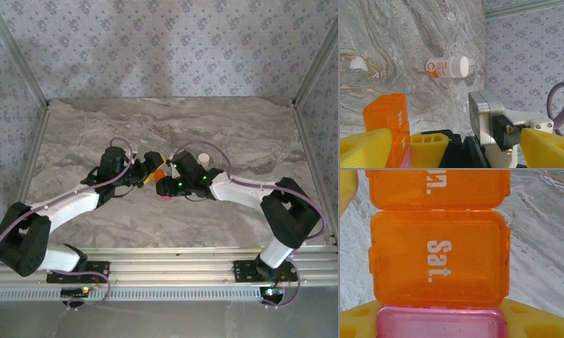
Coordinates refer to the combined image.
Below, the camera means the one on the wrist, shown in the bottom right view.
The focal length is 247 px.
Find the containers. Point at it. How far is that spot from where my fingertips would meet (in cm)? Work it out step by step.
Where the fingertips would meet: at (440, 312), depth: about 9.3 cm
Containers: at (437, 257), depth: about 7.0 cm
Forward = object depth - fingertip depth = 7.0 - 9.3 = -2.3 cm
Right of the fingertips: about -0.1 cm
Down from the fingertips: about -2.5 cm
Straight-line distance = sqrt(forward^2 + right^2 + down^2) = sqrt((-2.3)^2 + (-0.1)^2 + (-2.5)^2) = 3.4 cm
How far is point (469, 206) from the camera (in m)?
0.068
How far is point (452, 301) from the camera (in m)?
0.071
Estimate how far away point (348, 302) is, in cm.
23.6
